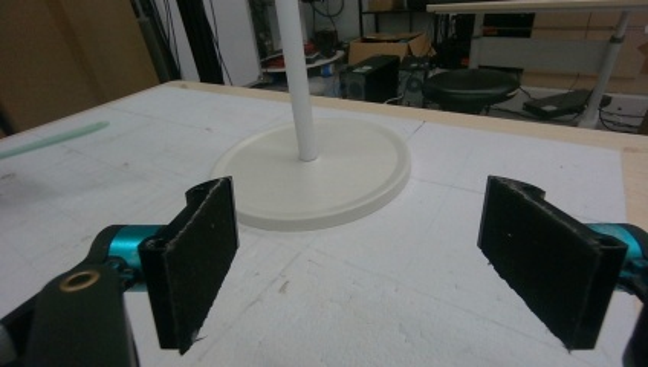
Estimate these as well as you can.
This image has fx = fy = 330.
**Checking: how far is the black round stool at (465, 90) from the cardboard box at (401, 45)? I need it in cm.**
141 centimetres

